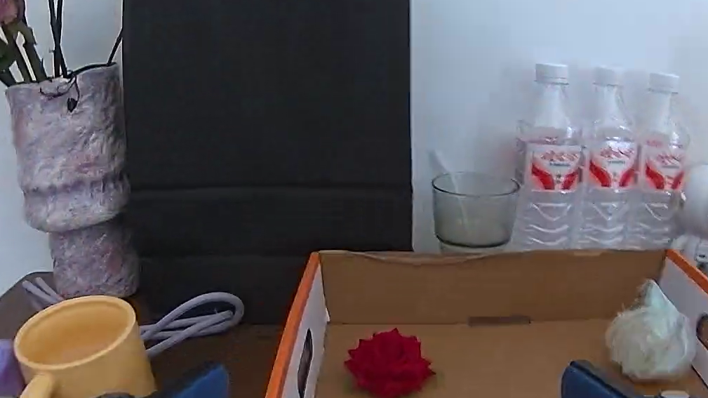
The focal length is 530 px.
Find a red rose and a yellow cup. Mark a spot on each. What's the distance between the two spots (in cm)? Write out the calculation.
Red rose: at (389, 366), depth ≈ 36.1 cm
Yellow cup: at (76, 344), depth ≈ 34.0 cm
Offset across the image ≈ 23.8 cm
Depth offset = 36.1 - 34.0 = 2.1 cm
Distance = sqrt(offset across the image^2 + depth offset^2) = sqrt(23.8^2 + 2.1^2) = 23.9 cm
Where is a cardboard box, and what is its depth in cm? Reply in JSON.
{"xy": [509, 373], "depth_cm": 39.3}
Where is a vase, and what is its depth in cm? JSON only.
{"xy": [69, 128], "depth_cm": 40.4}
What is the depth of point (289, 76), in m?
0.40
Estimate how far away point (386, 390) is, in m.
0.36
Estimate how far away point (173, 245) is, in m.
0.45
